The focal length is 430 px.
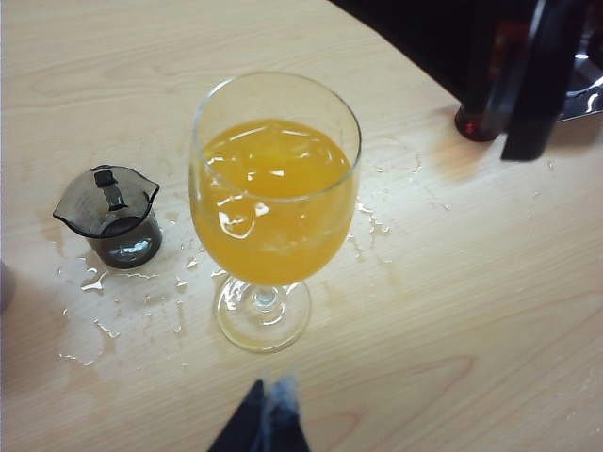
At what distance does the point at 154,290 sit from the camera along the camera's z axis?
0.330m

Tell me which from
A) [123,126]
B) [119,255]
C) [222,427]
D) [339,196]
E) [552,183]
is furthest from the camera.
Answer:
[552,183]

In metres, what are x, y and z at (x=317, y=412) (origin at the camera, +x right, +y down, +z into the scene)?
(0.006, 0.130, 0.301)

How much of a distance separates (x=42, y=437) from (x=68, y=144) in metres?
0.241

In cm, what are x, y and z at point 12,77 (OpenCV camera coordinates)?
(-28.8, -14.5, 41.5)

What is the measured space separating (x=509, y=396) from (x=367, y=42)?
0.400 metres

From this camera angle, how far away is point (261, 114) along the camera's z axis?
189 millimetres

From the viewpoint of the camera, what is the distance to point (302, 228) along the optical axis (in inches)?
6.70

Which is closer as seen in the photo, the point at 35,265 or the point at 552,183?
the point at 35,265

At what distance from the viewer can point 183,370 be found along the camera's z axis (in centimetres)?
30.4

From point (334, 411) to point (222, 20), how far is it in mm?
431

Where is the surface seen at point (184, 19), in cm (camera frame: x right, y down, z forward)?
(-14.2, -23.5, 48.7)

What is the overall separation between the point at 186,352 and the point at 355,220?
0.585 feet

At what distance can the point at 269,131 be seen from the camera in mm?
190

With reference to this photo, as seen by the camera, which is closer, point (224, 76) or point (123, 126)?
point (123, 126)

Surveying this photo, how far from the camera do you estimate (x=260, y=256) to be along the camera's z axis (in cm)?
17.8

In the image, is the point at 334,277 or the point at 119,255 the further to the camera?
the point at 334,277

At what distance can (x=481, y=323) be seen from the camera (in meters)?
0.350

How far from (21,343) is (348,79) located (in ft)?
1.268

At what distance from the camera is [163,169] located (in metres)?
0.385

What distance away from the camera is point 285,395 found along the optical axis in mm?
303

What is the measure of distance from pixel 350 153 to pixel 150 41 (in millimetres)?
373

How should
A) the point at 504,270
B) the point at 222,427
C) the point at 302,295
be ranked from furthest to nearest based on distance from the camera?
the point at 504,270 → the point at 302,295 → the point at 222,427
